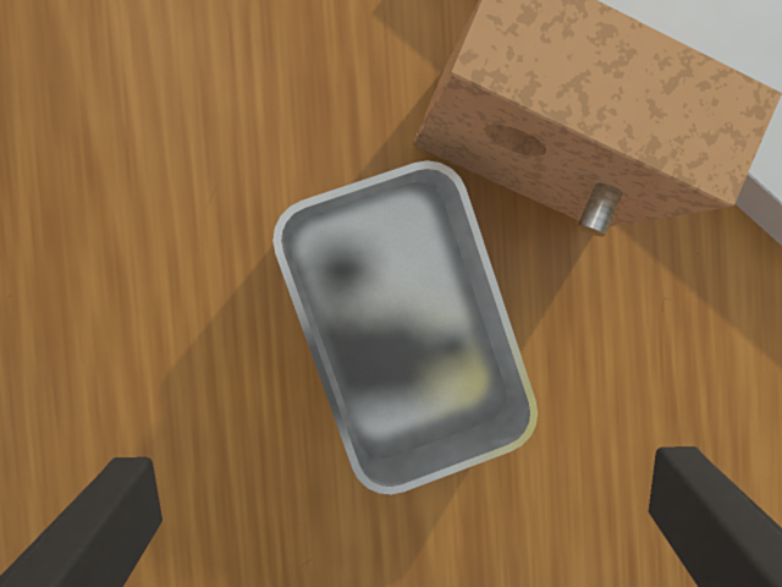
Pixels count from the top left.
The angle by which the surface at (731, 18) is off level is 0 degrees.
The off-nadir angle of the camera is 6 degrees.
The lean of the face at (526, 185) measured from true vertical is 0 degrees.
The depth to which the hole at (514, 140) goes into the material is 5 mm.
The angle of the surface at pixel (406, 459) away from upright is 1 degree.
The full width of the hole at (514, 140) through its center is 17 mm.
